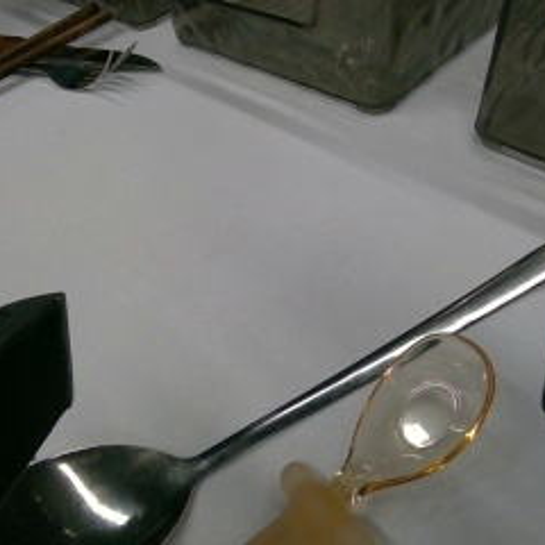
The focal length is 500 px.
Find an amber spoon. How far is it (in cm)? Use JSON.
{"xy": [412, 418], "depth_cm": 12.9}
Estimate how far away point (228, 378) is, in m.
0.147
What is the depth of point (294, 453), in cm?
13.0
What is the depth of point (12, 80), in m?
0.294
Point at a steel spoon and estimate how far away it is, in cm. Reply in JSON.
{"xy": [275, 423], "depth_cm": 13.6}
